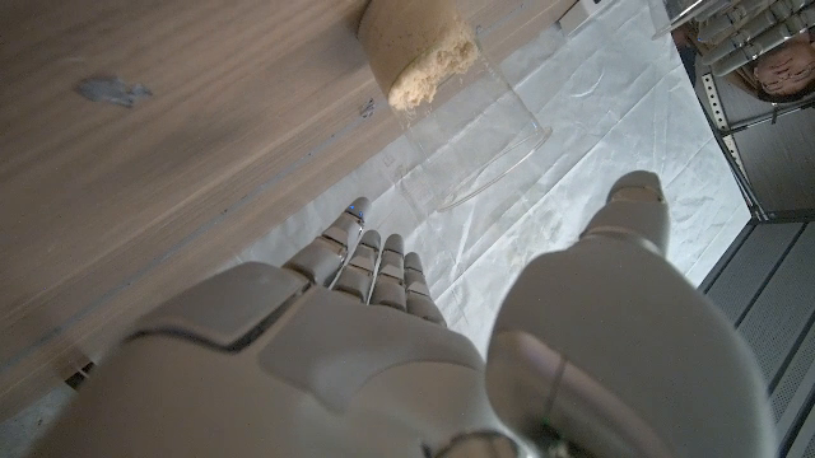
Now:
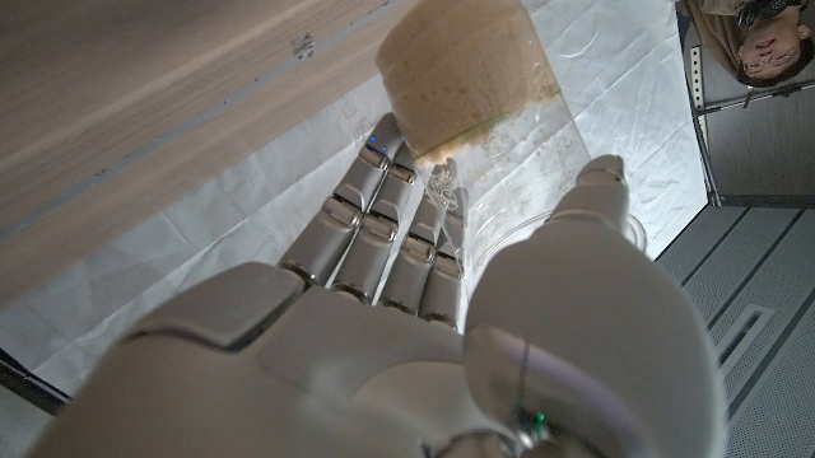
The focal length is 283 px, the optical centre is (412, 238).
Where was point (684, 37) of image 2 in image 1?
[692, 67]
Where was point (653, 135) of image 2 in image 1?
[677, 156]
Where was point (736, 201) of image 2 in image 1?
[789, 217]
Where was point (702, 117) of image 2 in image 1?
[729, 137]
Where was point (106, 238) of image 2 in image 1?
[198, 278]
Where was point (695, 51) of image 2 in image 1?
[707, 78]
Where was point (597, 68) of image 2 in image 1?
[608, 102]
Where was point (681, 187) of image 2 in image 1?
[718, 203]
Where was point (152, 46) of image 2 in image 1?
[288, 113]
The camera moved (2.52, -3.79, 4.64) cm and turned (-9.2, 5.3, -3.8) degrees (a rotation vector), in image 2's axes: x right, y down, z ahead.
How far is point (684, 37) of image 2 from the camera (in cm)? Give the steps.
In image 1: (692, 67)
Lens distortion: small, but non-square pixels can throw off triangulation
Depth by eye ~ 148.7 cm
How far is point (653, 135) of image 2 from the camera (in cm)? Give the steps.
In image 1: (677, 156)
Lens distortion: small
Without the rotation = (677, 156) rotated by (9.2, -5.3, 3.8) degrees = (650, 130)
Shift in y = 130 - 135 = -5 px, too small to triangulate
Depth by eye ~ 82.2 cm
